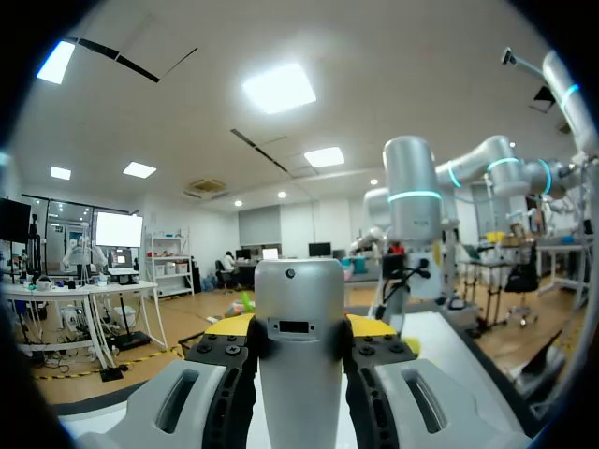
Q: Less than 0.06 meters from the camera: is that where the probe seen at x=299, y=310 is?
A: no
Q: dist pixel x=307, y=144 to the probe seen at x=299, y=310? Round it.
A: 3.1 meters
Q: Measured from the camera, is pixel x=307, y=144 farther than pixel x=280, y=64?
A: yes
Q: Looking at this photo, is pixel x=283, y=292 farther from the camera than pixel x=280, y=161?
A: no
Q: How far back from the lens is pixel x=311, y=154? Round it.
A: 3.2 meters
Q: Estimate the distance from the camera to pixel x=218, y=223. Round it.
A: 5.5 meters
Q: What distance is pixel x=400, y=133 from the camera at? Round it.
A: 2.5 meters
Q: Pixel x=283, y=292 to pixel x=218, y=223, how far? Round it.
A: 6.0 meters
